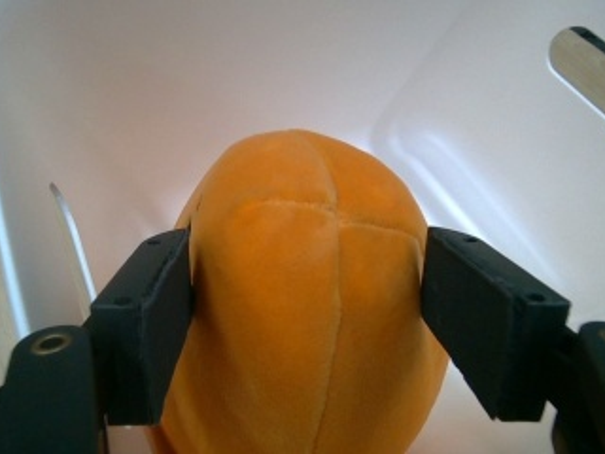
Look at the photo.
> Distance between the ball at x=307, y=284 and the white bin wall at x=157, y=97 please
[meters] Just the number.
0.139
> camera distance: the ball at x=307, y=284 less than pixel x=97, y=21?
Yep.
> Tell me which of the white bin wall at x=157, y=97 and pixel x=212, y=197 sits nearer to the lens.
pixel x=212, y=197
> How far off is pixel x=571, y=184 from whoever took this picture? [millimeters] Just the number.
237
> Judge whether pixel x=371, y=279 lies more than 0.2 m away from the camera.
Nope.
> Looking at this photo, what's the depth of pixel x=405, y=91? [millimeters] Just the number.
271
